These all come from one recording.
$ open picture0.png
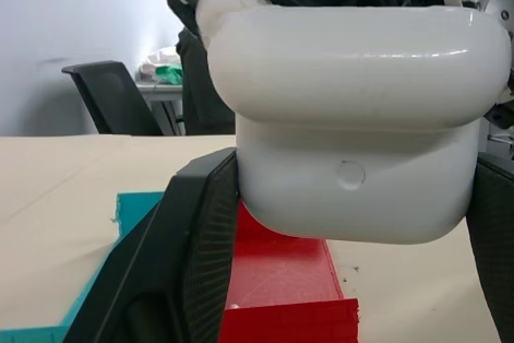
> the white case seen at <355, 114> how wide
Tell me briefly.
Best guess: 5.2 cm.
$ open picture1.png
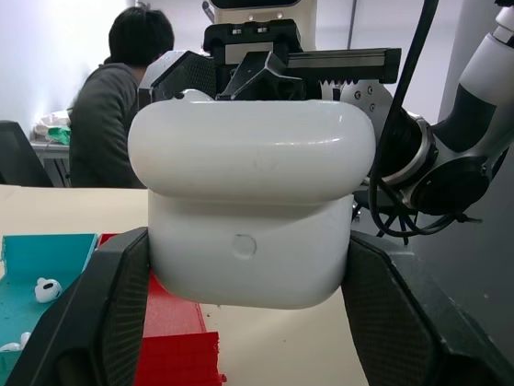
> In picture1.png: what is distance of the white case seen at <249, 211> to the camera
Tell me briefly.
8.4 cm or so.
